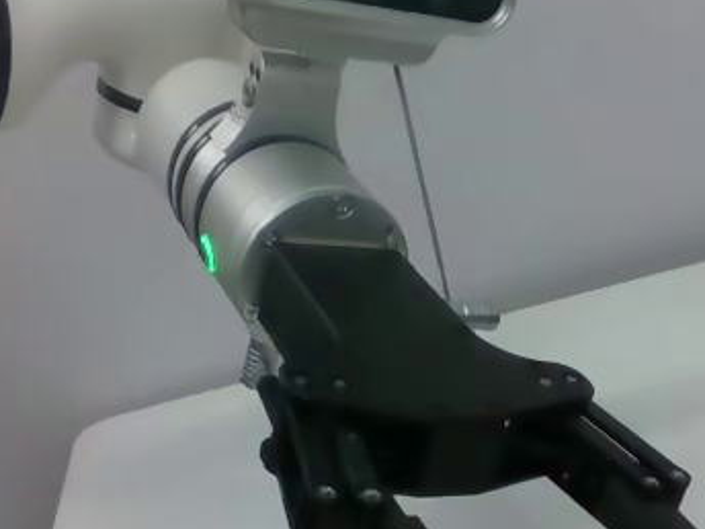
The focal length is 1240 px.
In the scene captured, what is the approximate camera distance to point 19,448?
2.833 feet

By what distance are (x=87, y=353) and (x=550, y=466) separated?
1.709 ft

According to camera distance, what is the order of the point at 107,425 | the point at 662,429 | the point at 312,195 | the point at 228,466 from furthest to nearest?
the point at 107,425
the point at 228,466
the point at 662,429
the point at 312,195

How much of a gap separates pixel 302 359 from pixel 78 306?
1.586 ft

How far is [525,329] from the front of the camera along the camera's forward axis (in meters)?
0.80

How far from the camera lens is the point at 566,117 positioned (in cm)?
84.1

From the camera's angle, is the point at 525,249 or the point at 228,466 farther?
the point at 525,249

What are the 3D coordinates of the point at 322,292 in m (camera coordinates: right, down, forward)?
(-0.010, 0.009, 0.409)

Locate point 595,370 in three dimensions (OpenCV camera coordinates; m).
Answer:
(0.143, 0.062, 0.721)

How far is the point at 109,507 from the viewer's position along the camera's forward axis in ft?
2.34

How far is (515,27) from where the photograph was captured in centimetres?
82.0

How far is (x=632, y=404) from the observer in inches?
26.35

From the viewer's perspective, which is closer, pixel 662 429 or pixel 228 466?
pixel 662 429

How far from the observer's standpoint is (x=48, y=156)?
80.9 cm

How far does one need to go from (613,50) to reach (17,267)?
0.42 meters

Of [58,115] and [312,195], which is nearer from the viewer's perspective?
[312,195]

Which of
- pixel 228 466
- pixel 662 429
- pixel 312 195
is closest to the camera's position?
pixel 312 195

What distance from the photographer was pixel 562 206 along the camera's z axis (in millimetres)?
860

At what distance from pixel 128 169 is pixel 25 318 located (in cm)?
12.3

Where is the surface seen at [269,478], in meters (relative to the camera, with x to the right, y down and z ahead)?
(-0.047, 0.121, 0.697)

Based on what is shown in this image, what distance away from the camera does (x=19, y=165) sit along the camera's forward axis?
2.652 feet

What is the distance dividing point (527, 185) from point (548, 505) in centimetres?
31.2

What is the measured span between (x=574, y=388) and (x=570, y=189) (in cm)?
48.7
